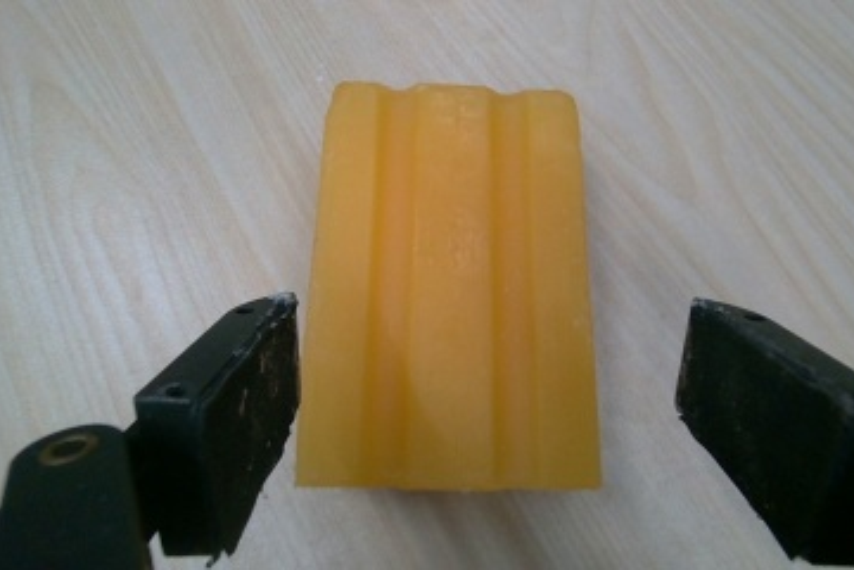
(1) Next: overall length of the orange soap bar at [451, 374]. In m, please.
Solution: I make the orange soap bar at [451, 374] about 0.106 m.
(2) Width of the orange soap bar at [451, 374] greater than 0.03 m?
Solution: yes
